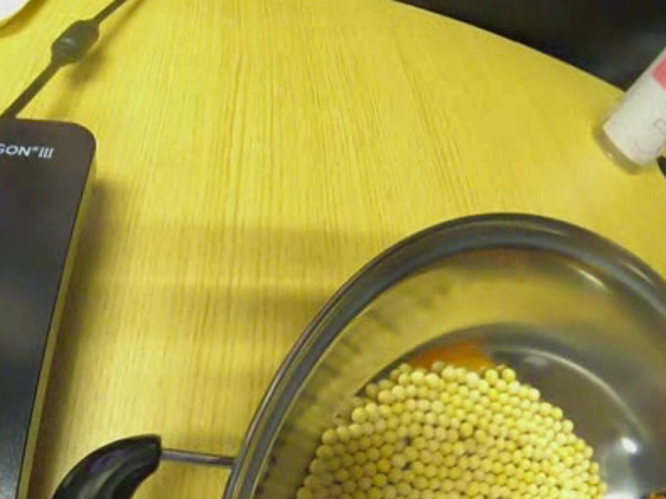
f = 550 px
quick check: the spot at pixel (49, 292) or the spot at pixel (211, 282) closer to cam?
The spot at pixel (49, 292).
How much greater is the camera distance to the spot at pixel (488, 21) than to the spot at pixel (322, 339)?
Around 31.1 cm.
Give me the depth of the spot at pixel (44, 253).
Around 15.6 cm.
